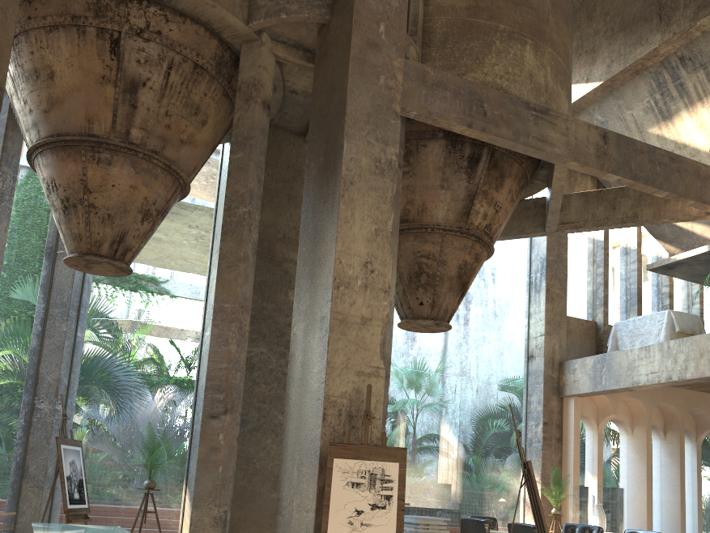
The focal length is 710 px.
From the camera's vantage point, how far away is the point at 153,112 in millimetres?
8612

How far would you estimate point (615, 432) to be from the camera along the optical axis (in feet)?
185

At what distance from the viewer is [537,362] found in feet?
47.5

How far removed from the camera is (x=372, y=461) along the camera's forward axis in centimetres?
609

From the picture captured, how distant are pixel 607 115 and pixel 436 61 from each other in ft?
22.3

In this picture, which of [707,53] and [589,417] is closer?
[707,53]

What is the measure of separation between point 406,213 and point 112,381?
32464mm

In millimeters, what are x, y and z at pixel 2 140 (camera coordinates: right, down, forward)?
(-4882, -1723, 10147)

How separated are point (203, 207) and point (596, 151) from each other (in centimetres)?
4035

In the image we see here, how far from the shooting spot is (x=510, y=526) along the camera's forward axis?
28.5ft

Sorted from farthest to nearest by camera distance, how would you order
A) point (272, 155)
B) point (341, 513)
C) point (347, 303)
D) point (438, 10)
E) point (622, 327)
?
1. point (622, 327)
2. point (272, 155)
3. point (438, 10)
4. point (347, 303)
5. point (341, 513)

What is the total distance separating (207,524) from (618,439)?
2153 inches

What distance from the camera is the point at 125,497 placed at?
126 feet

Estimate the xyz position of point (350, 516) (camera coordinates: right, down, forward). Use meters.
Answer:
(-0.04, 2.11, 5.82)

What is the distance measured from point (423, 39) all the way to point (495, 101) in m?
1.31

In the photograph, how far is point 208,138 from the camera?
9.41 metres

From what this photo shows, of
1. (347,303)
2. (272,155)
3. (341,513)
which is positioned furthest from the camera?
(272,155)

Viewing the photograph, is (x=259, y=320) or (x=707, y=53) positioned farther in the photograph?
(x=707, y=53)

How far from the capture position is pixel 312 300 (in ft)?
24.0

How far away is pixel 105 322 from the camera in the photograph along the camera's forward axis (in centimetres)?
3945

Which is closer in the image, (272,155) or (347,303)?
(347,303)

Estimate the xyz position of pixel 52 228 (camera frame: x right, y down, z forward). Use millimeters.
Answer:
(-15794, -1924, 37583)

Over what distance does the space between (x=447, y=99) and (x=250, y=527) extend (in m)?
6.31
